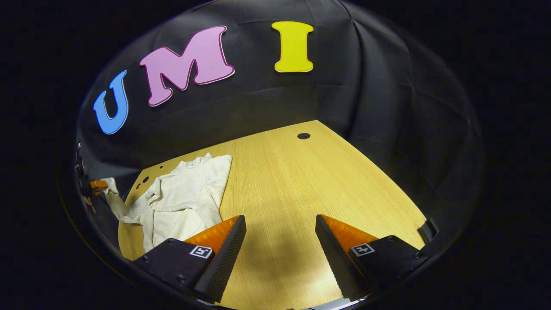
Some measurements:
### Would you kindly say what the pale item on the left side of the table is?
It is a piece of cream-coloured fabric that looks like a garment with sleeves.

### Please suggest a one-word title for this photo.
Workspace

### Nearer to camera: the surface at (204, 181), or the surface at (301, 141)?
the surface at (204, 181)

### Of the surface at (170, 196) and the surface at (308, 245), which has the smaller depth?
the surface at (308, 245)

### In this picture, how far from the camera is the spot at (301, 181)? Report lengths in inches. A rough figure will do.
14in

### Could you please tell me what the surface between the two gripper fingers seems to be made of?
It seems to be made of light-coloured wood or a wood-effect laminate.

